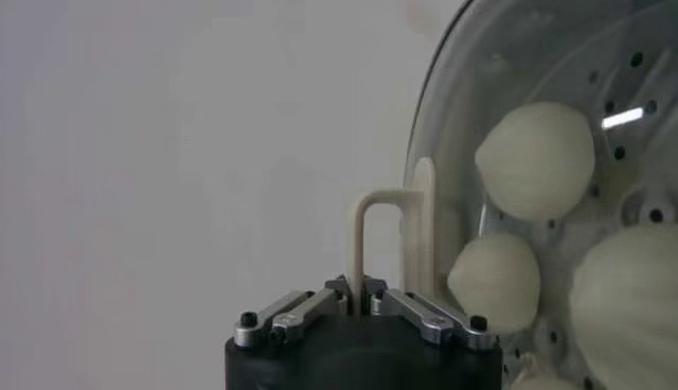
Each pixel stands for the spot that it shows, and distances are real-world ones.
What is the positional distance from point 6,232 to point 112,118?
210mm

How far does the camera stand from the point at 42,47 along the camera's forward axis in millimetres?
501

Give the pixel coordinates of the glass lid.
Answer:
[445,138]

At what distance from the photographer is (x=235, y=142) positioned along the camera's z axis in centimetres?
50.5

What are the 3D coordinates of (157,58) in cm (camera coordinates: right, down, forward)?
(-27.1, -20.4, 51.2)

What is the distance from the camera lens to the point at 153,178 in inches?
19.59

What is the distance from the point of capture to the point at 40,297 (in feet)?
1.55

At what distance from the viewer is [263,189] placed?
1.643 ft

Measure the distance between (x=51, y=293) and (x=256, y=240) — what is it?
0.29 m

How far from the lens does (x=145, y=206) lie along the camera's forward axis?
494 mm

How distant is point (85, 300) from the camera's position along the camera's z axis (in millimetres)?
477

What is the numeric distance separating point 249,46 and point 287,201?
24.0 cm

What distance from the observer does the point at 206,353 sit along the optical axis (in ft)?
1.57

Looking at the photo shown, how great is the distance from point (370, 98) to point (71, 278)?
49.4 cm

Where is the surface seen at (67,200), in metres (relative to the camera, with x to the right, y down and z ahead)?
(-0.386, 0.006, 0.486)
